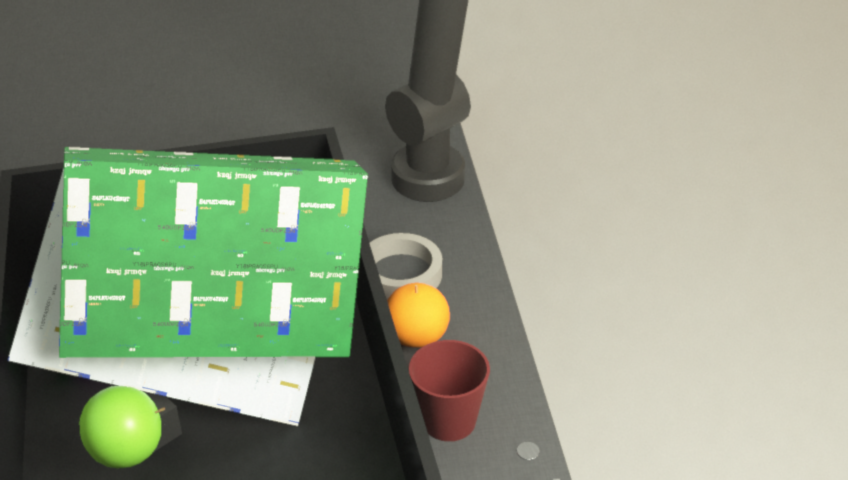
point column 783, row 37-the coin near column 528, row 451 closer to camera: The coin near column 528, row 451.
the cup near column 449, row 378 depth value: 1.23 m.
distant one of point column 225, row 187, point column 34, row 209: Point column 34, row 209.
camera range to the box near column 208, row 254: 1.10 m.
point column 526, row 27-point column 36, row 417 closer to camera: Point column 36, row 417.
